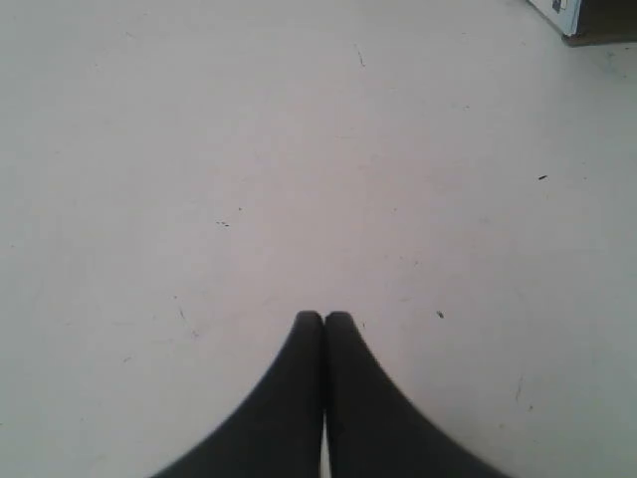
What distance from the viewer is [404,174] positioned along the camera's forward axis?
1.235 feet

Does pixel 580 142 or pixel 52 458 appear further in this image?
pixel 580 142

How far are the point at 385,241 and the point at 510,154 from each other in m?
0.134

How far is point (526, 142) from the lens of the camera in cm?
39.1

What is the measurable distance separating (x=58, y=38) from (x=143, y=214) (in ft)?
1.130

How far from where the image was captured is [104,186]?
0.391 meters

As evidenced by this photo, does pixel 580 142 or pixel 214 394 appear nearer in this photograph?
pixel 214 394

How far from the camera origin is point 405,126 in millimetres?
420

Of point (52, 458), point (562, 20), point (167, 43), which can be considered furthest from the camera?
point (167, 43)

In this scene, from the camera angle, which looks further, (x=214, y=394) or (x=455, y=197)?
(x=455, y=197)

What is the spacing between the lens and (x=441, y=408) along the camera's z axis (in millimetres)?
241

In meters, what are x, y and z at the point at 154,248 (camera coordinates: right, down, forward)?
(-0.112, 0.022, 0.339)

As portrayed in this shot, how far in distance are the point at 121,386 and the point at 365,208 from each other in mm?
192

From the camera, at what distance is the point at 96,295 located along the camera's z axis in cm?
31.1

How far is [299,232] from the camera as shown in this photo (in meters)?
0.341

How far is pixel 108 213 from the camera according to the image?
0.368 metres

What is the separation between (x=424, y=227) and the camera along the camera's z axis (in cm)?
33.4

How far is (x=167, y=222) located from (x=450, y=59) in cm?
31.9

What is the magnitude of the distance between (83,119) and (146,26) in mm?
190

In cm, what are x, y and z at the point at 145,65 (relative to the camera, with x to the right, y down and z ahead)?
(-18.3, -16.2, 52.7)

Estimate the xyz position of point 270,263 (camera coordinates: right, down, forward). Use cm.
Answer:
(-3.0, 3.0, 32.1)

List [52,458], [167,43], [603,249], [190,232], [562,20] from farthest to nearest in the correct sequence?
[167,43] > [562,20] > [190,232] > [603,249] > [52,458]

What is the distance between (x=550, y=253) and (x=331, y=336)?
0.251m
